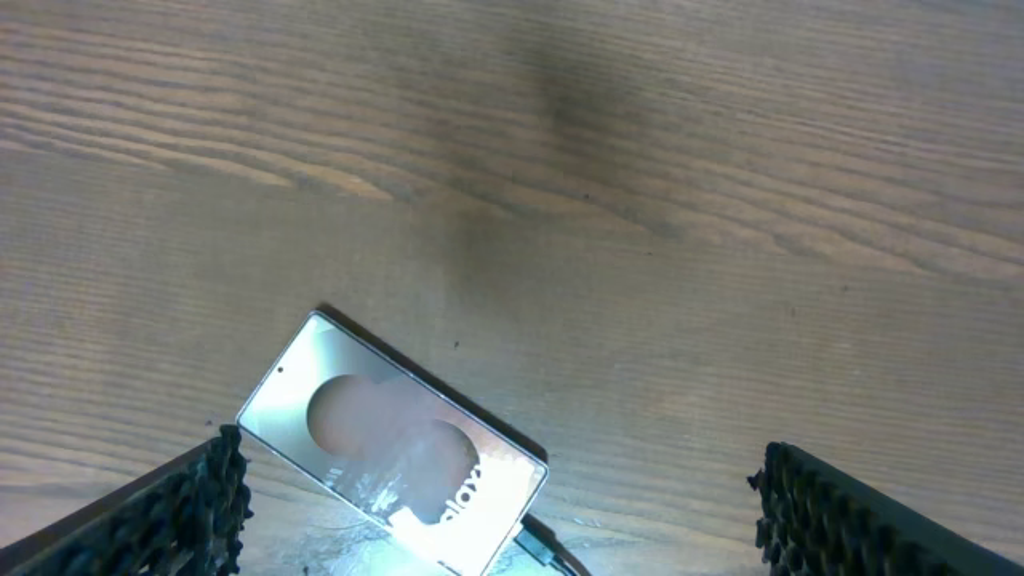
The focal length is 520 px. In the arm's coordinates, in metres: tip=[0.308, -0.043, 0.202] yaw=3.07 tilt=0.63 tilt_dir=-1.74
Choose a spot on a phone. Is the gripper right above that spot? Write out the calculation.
Phone: at (346, 413)
Going straight down, the gripper lands at: (487, 408)
Gap right in the picture ≈ -0.079 m
Gap up in the picture ≈ -0.003 m
Picture right, in the arm's axes = (cos(yaw), sin(yaw)) = (cos(3.07), sin(3.07)) = (-0.997, 0.072)
Picture up, in the arm's axes = (-sin(yaw), cos(yaw)) = (-0.072, -0.997)
Move = gap right × picture right + gap up × picture up = -0.079 × (-0.997, 0.072) + (-0.003) × (-0.072, -0.997) = (0.079, -0.003) m
Goal = tip + move = (0.308, -0.043) + (0.079, -0.003) = (0.387, -0.046) m
Distance to move = √(0.079² + (-0.003)²) = 0.079 m
Lined up (within 0.02 m)? 0.079 ≥ 0.02, so no
